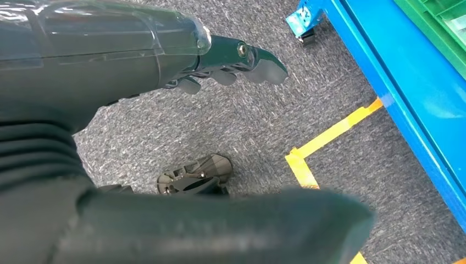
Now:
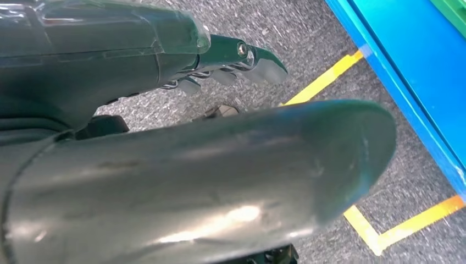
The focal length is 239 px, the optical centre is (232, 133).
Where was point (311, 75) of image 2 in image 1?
[326, 123]
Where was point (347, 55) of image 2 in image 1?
[362, 107]
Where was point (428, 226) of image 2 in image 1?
out of view
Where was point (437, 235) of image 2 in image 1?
out of view
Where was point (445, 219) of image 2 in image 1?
out of view
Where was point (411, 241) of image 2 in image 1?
out of view
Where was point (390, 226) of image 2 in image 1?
out of view
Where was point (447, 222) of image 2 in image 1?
out of view
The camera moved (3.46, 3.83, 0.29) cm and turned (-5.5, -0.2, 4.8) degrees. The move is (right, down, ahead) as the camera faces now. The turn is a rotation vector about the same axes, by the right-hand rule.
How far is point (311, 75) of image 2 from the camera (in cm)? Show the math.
Same point in image 1: (326, 123)
Lens distortion: small
With the camera's turn undone = (326, 123) rotated by (5.5, 0.2, -4.8) degrees = (326, 92)
Shift in y = 92 − 75 = 17 px
Pixels from centre = 92 − 133 = -41 px
Depth = (focal length × move down − pixels from centre × move ahead) / shift = (239 × 3.83 − (-41) × 0.29) / 17 = (915.37 − (-11.89)) / 17 = 927.26 / 17 = 54.5 cm
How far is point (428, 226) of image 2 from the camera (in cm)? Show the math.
Same point in image 1: out of view, so can't triangulate
Depth ≈ 55.9 cm
